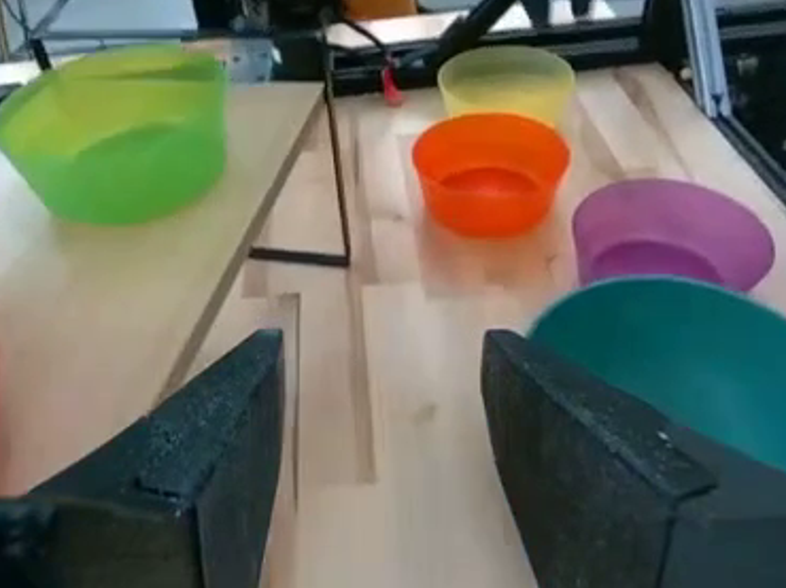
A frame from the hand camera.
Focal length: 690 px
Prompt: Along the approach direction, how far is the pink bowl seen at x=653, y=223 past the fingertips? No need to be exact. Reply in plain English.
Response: Something like 36cm.

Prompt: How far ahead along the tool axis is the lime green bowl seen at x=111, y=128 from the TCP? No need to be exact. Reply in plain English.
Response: About 29cm along the axis.

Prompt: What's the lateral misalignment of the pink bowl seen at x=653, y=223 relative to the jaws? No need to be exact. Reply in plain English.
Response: Just about 22cm to the right.

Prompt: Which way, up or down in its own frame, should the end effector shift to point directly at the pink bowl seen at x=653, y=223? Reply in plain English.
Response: Shift down.

